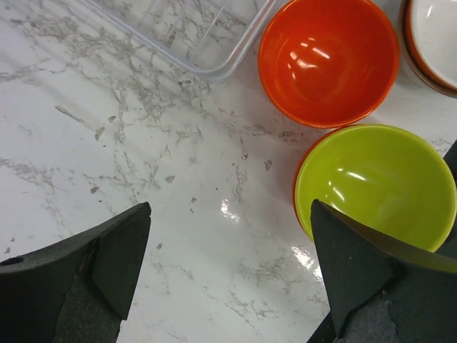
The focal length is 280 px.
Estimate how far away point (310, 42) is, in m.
0.253
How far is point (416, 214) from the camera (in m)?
0.217
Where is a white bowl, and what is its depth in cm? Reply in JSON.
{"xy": [433, 17], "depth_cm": 26.3}
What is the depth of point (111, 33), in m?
0.295
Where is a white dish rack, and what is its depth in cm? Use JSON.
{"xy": [203, 36], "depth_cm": 28.6}
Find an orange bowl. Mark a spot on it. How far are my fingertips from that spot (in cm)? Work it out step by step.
Where the fingertips would meet: pixel (229, 207), depth ≈ 14.9 cm
Orange bowl: pixel (329, 53), depth ≈ 25.4 cm
Ahead = object depth − fingertip depth = 25.4 − 14.9 = 10.5 cm
Right of the fingertips ≈ 9.0 cm
Down from the fingertips ≈ -12.7 cm
Straight-line distance = √(ahead² + right² + down²) = √(10.5² + 9.0² + (-12.7)²) = 18.8 cm
